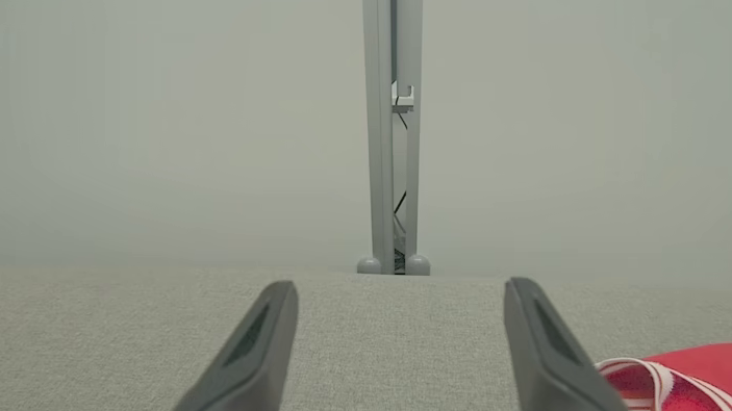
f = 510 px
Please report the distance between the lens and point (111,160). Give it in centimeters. That's 78.7 centimeters.
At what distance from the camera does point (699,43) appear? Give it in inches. The depth is 25.2 inches.
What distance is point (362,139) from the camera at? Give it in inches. Its depth is about 29.4 inches.
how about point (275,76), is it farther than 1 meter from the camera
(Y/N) N
